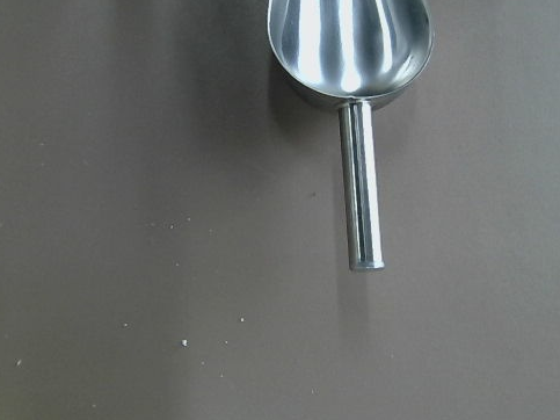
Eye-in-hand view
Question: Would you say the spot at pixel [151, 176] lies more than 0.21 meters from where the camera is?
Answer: yep

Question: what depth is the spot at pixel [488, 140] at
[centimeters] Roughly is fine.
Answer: Somewhere near 36 centimeters.

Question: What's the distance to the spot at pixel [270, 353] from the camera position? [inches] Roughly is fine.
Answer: I'd say 13 inches.

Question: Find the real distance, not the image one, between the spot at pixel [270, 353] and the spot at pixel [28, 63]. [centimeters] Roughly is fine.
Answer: approx 24 centimeters

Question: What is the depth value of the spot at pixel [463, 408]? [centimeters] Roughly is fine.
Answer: Approximately 33 centimeters.

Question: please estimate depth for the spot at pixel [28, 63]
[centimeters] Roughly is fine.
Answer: I'd say 34 centimeters.

